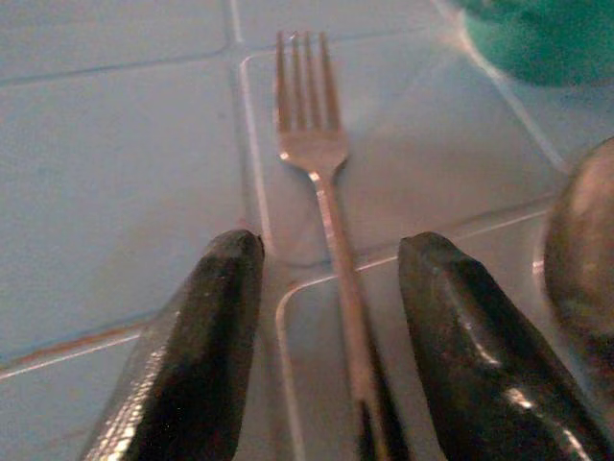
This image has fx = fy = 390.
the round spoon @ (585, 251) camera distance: 4 inches.
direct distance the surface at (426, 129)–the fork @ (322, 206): 2 inches.
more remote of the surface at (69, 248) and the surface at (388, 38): The surface at (388, 38).
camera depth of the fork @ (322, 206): 5 inches.
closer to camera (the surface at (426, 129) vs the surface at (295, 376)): The surface at (295, 376).
